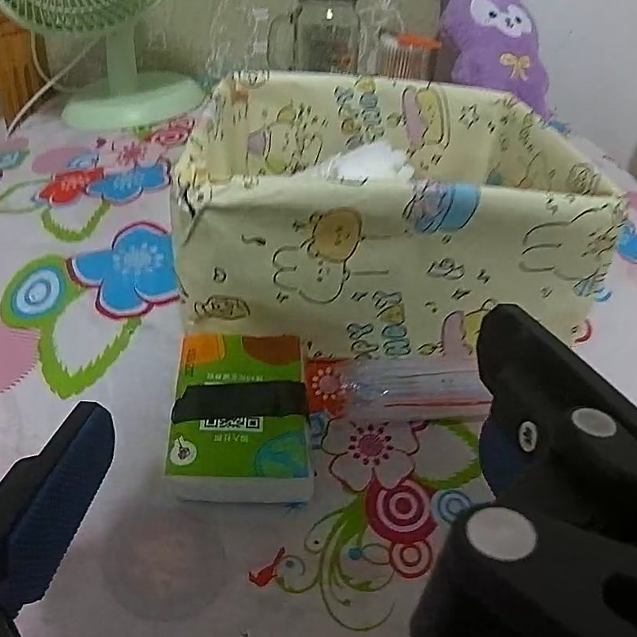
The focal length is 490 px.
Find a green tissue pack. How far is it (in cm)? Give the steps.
Pixel: (238, 420)
Opposite edges: (171, 416), (307, 421)
Size in pixels = sqrt((307 - 171)^2 + (421 - 416)^2) = 136 px
Physical size ≈ 5.2 cm
Distance from the camera = focal length * physical size / size in pixels = 490 * 5.2 / 136 = 18.7 cm
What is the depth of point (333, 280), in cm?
19.3
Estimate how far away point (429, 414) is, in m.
0.189
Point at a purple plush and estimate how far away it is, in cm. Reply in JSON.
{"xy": [488, 24], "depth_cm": 51.5}
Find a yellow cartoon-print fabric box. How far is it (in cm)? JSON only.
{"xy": [356, 267], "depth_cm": 19.0}
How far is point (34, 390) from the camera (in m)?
0.210
